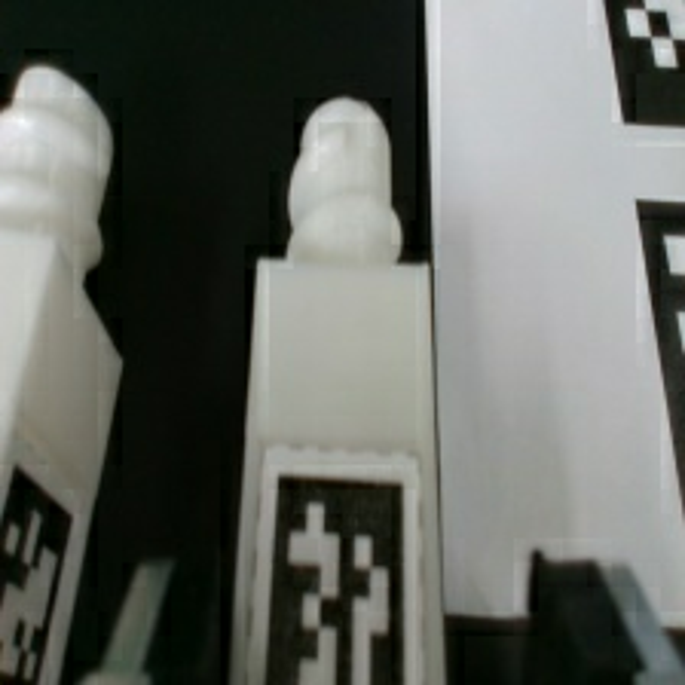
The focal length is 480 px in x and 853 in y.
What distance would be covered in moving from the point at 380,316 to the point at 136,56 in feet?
0.300

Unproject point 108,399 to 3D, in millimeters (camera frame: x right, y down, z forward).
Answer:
(-51, 7, 103)

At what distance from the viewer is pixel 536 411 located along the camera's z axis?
0.350 ft

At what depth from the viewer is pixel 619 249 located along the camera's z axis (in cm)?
11.8

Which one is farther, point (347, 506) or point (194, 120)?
point (194, 120)

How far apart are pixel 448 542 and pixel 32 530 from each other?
75mm

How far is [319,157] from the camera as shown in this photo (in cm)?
9.6

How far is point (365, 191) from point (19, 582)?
69 millimetres

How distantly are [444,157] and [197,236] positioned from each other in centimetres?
6.3

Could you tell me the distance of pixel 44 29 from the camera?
0.442 ft

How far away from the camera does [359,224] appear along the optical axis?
0.089 metres

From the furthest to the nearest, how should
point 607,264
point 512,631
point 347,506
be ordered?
1. point 607,264
2. point 512,631
3. point 347,506

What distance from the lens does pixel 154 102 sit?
12.8 cm

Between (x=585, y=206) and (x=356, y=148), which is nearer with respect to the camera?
(x=356, y=148)

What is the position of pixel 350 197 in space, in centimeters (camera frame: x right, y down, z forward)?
(0.1, -1.5, 9.1)

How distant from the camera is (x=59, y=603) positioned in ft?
0.287

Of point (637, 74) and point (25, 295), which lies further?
point (637, 74)

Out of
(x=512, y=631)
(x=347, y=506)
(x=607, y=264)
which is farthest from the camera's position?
(x=607, y=264)

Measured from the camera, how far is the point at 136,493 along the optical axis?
0.101 m

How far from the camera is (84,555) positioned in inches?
3.84

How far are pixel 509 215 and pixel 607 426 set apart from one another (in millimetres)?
35

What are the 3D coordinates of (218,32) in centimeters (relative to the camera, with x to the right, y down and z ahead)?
(-3.6, -4.8, 13.5)

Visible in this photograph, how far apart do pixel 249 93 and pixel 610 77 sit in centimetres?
9.8
